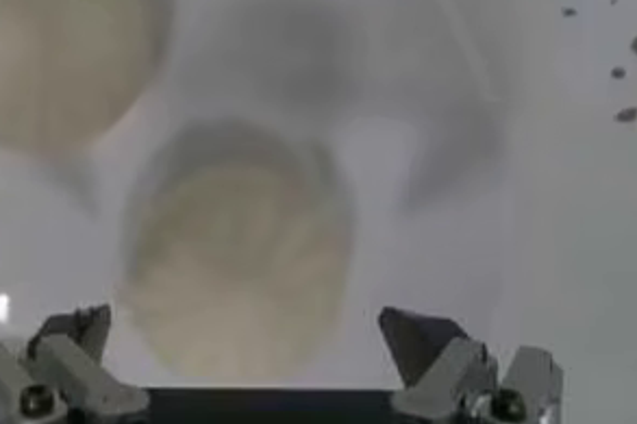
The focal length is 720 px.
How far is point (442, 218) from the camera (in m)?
0.279
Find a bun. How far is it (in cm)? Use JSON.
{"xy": [233, 248], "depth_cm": 27.3}
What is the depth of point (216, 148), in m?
0.272
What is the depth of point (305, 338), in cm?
27.6
